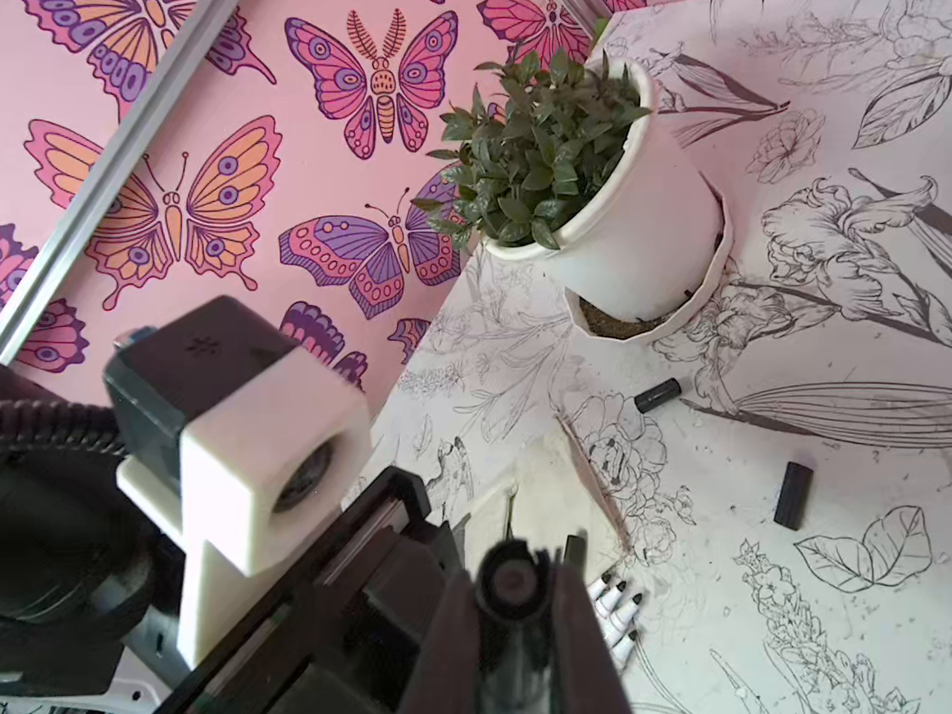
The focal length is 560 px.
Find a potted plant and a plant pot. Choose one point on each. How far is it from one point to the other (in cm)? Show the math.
Potted plant: at (586, 198), depth ≈ 38.5 cm
Plant pot: at (635, 252), depth ≈ 39.4 cm
Gap in the image plane ≈ 5.0 cm
Depth gap = 39.4 - 38.5 = 0.9 cm
Total distance = √(gap in the image plane² + depth gap²) = √(5.0² + 0.9²) = 5.1 cm
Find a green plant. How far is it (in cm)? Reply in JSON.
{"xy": [537, 153], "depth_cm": 37.4}
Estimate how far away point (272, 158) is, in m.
0.667
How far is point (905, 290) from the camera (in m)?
0.333
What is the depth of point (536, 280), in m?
0.609
